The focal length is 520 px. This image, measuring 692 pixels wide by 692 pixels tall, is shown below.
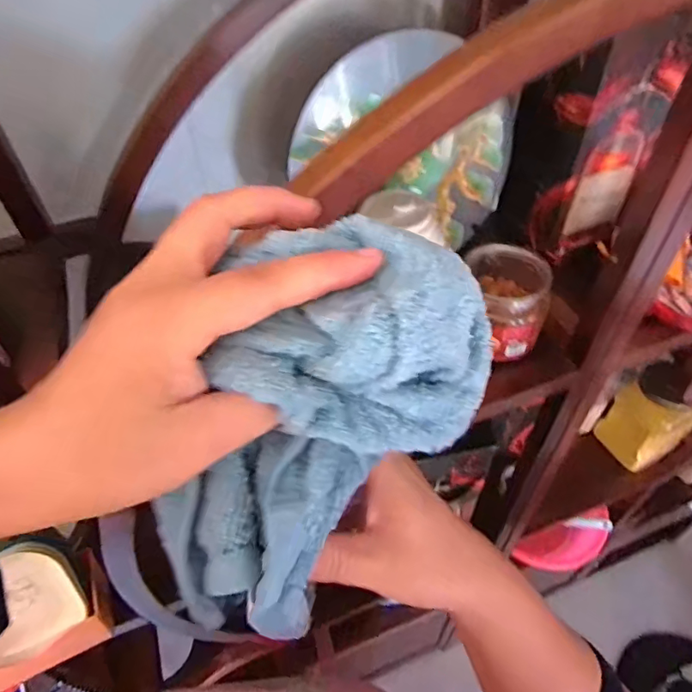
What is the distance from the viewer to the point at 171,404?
0.577 ft

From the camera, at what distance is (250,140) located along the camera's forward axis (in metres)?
0.673

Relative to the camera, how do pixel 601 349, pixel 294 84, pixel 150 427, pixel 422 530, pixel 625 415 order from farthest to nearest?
1. pixel 625 415
2. pixel 294 84
3. pixel 601 349
4. pixel 422 530
5. pixel 150 427

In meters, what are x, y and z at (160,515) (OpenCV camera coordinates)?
(-0.082, 0.075, 0.228)

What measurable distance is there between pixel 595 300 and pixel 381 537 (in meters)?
0.415

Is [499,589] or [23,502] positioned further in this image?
[499,589]

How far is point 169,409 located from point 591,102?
0.595 m

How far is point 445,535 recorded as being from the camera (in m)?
0.265

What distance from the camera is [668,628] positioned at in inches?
66.28

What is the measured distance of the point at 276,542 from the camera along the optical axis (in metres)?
0.203

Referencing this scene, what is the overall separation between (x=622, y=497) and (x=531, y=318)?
857 mm

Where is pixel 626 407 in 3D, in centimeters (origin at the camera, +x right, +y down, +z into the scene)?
(59.9, 13.1, 111.9)

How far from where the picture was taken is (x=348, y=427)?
0.195 meters

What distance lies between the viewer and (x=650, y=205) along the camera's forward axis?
458mm

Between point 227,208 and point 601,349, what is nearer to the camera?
point 227,208

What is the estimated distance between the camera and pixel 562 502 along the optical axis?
1300mm

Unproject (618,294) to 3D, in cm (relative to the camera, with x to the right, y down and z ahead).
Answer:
(27.8, -5.2, 53.3)

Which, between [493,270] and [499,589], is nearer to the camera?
[499,589]

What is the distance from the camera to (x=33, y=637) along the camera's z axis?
1.937 ft

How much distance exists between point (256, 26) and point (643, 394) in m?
1.008

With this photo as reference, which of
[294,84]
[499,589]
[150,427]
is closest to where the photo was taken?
[150,427]

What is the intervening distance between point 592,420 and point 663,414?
0.157m

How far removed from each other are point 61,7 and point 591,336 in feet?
2.217
